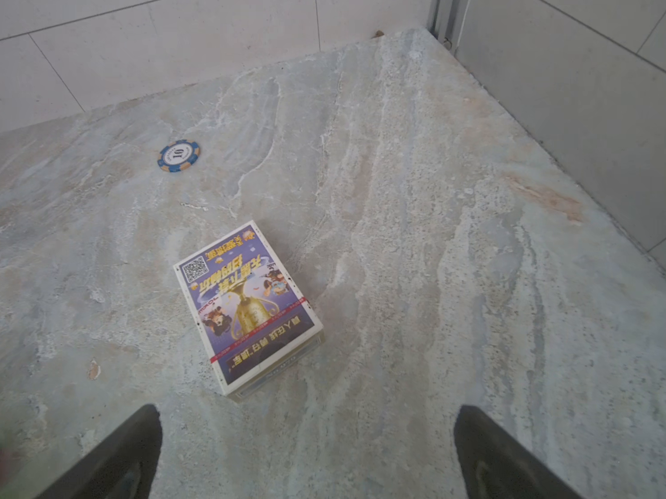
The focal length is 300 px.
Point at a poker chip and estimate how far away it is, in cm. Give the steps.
Pixel: (178, 155)
Edge pixels: (159, 166), (198, 145)
Apparent size = √((198 − 159)² + (166 − 145)²) = 44 px
True size ≈ 4.1 cm
Depth = focal length × true size / apparent size = 300 × 4.1 / 44 = 28.0 cm
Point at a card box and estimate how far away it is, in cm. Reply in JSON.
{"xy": [249, 307], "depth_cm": 17.3}
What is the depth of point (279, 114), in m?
0.308
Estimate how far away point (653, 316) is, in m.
0.162
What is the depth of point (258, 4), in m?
0.338
